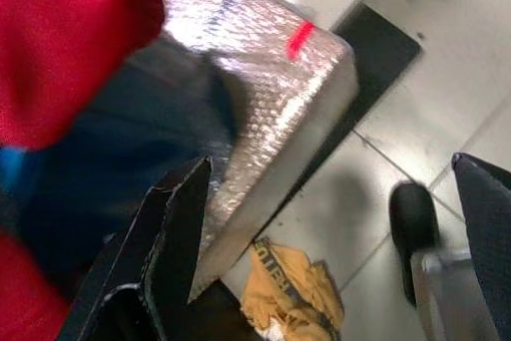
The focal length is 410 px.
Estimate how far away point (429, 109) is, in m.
0.67
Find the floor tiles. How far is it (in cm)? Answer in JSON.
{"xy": [439, 78], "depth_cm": 66.6}
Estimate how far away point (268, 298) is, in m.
0.68
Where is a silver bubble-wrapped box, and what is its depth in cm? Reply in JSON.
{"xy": [246, 49], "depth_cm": 48.2}
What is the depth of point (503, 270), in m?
0.09
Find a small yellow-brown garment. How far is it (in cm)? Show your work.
Location: (293, 299)
Opposite edges: (242, 290), (343, 309)
Size in pixels = sqrt((343 - 242)^2 + (309 - 290)^2) = 103 px
Real size ≈ 16.9 cm
Distance = focal length * real size / size in pixels = 410 * 16.9 / 103 = 67.3 cm
